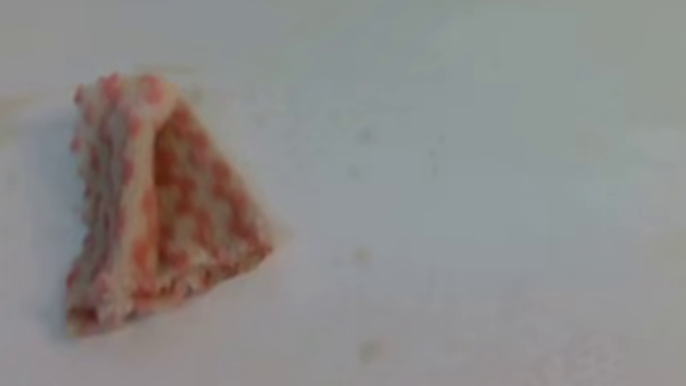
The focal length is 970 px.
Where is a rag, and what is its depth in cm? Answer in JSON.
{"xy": [157, 203], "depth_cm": 35.1}
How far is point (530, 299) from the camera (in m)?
0.333
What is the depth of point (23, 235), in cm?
36.1
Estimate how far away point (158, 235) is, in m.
0.340
